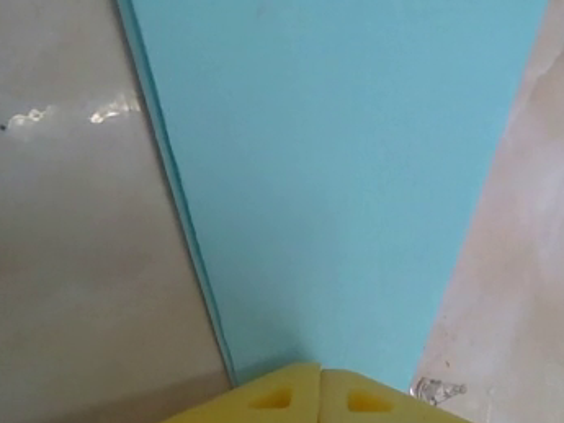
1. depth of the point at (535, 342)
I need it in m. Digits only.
0.126
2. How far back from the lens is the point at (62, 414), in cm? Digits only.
7.9
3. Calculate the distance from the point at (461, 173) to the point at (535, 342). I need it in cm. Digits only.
4.0
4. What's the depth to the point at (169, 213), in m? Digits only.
0.083
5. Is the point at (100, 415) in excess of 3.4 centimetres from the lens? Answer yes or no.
yes
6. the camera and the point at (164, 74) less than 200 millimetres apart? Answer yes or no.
yes
